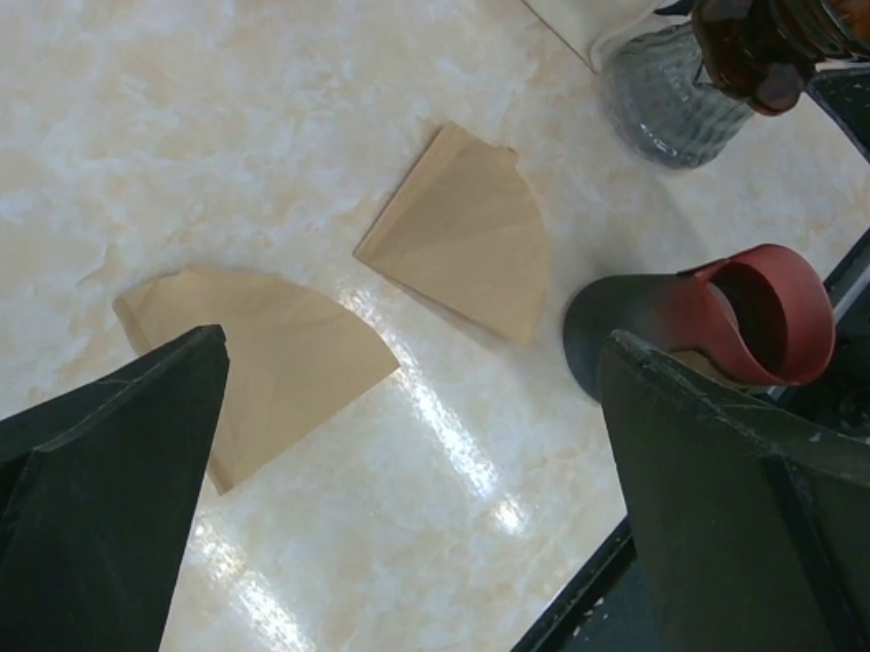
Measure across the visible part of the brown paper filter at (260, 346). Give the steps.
Real size: about 9.9 cm
Opposite edges: (215, 270), (310, 430)
Apparent size = sqrt((310 - 215)^2 + (430 - 270)^2) = 186 px
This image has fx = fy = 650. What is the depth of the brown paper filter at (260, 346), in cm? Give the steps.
Depth = focal length * real size / apparent size = 650 * 9.9 / 186 = 34.6 cm
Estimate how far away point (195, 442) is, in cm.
12.9
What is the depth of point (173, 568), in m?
0.119
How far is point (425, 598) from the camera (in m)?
0.353
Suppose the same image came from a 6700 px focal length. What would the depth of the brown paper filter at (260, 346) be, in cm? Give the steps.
Depth = focal length * real size / apparent size = 6700 * 9.9 / 186 = 356.6 cm
